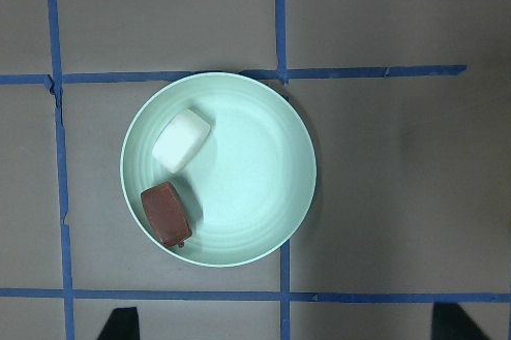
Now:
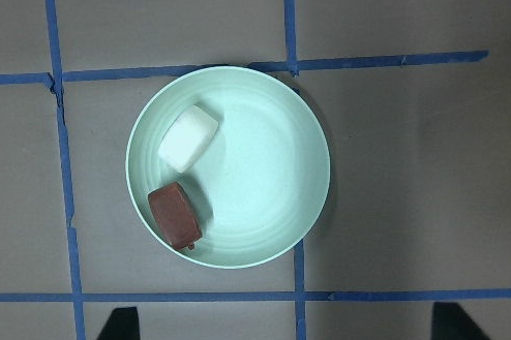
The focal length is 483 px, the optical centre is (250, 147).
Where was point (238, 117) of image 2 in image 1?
[229, 121]
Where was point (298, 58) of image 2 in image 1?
[288, 67]
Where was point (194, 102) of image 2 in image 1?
[188, 106]
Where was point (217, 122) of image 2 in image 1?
[209, 126]
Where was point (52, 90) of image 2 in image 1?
[51, 91]
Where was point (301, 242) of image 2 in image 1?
[287, 243]
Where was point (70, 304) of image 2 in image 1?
[61, 300]
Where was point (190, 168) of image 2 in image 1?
[183, 169]
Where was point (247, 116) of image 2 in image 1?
[238, 120]
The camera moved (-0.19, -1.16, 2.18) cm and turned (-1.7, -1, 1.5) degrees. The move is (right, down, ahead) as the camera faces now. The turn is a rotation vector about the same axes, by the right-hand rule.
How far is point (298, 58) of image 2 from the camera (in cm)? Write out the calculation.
Match in image 1: (288, 67)
Lens distortion: small
Corrected for the turn = (288, 67) rotated by (1.7, 1, -1.5) degrees = (294, 51)
Shift in y = 51 - 58 = -7 px, too small to triangulate
Depth: about 47.0 cm
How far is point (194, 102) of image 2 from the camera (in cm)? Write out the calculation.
Match in image 1: (188, 106)
Lens distortion: small
Corrected for the turn = (188, 106) rotated by (1.7, 1, -1.5) degrees = (195, 93)
Shift in y = 93 - 102 = -9 px, too small to triangulate
Depth: about 48.5 cm
